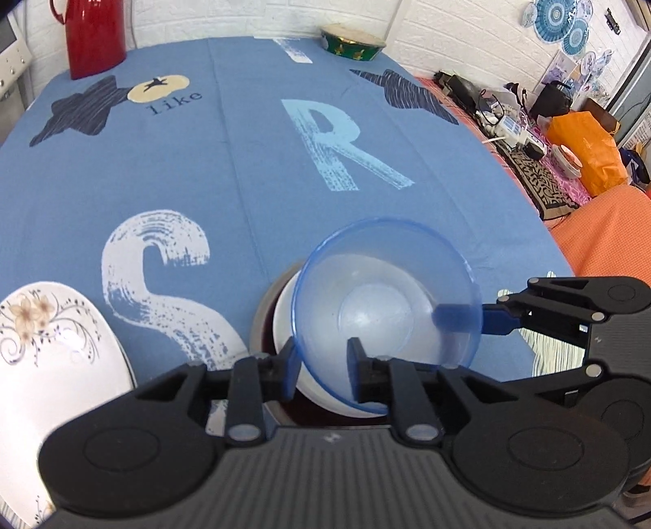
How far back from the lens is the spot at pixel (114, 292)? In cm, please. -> about 20.2 cm
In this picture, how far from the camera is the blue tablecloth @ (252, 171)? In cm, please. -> about 30.6 cm
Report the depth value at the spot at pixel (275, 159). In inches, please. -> about 12.7 in
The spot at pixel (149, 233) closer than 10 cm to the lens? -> no
